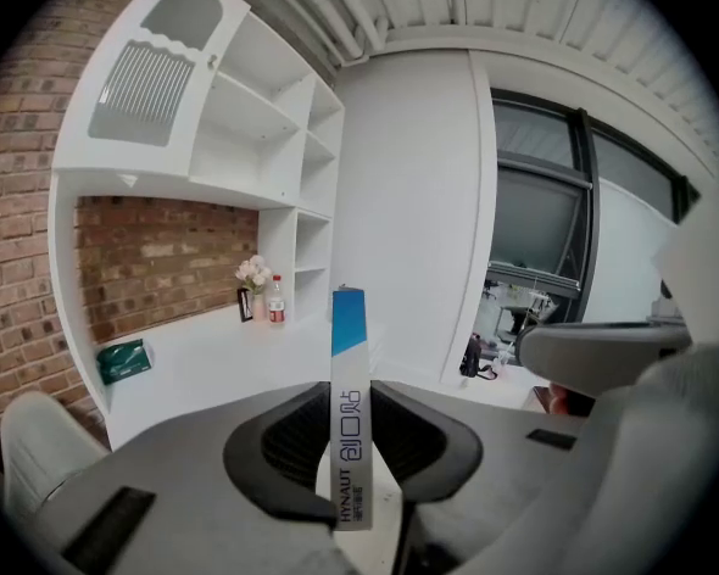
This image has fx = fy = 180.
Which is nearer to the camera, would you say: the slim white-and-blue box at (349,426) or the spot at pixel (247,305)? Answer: the slim white-and-blue box at (349,426)
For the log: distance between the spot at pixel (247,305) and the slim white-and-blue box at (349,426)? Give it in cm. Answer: about 85.5 cm
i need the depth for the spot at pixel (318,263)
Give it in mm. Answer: about 984 mm
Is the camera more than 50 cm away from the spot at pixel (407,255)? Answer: yes
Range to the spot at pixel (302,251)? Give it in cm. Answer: about 101.6 cm
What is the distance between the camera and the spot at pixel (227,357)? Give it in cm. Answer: about 49.9 cm
